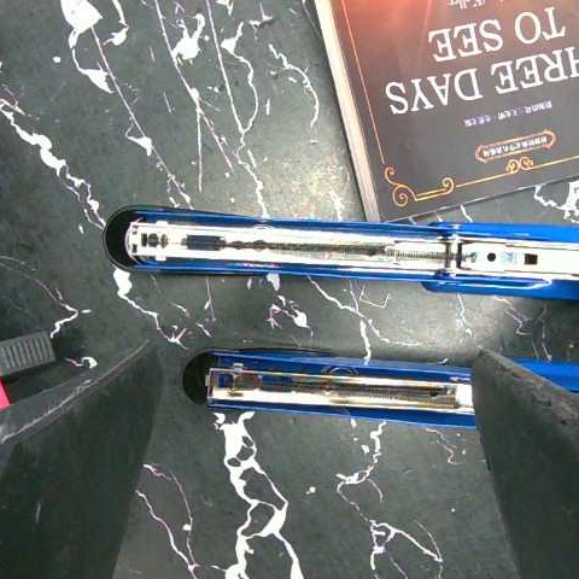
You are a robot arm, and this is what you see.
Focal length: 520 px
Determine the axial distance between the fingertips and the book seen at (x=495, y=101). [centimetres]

Something like 13.2 centimetres.

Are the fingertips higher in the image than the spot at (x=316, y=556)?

Yes.

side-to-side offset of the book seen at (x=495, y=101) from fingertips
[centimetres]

It's 8.0 centimetres to the right.

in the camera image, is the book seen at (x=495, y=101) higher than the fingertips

Yes.

